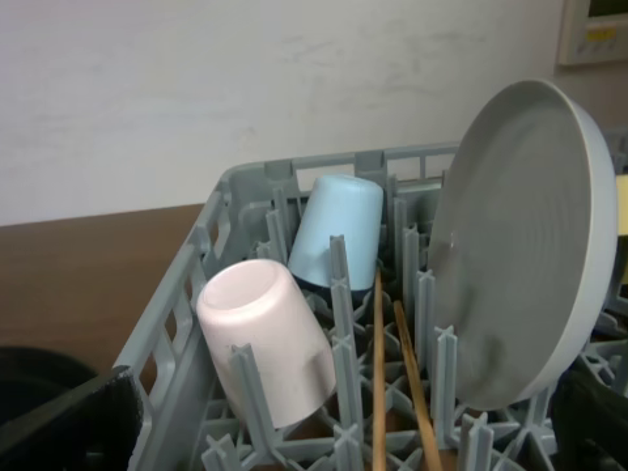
Who is nearer to the camera, the pink cup or the point at (0, 62)? If it isn't there, say "null".
=> the pink cup
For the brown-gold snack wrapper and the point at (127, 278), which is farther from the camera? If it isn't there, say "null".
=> null
